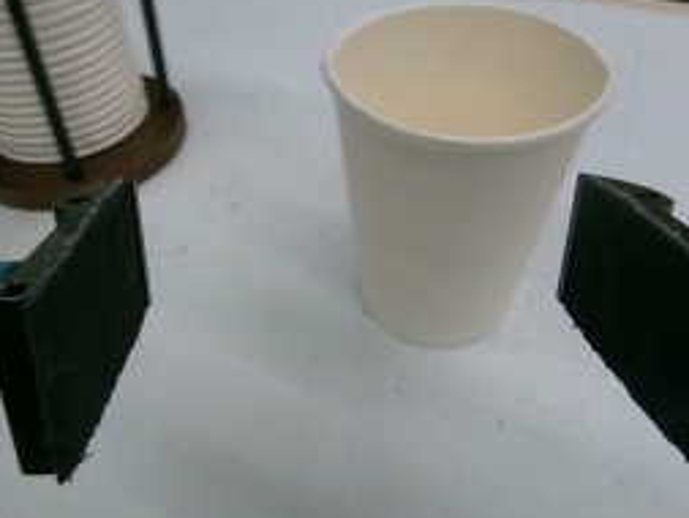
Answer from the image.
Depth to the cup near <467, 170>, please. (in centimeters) about 14.2cm
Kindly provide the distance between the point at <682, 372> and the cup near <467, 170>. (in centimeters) about 7.3cm
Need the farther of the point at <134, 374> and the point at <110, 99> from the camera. the point at <110, 99>
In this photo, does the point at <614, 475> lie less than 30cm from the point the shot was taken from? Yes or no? yes
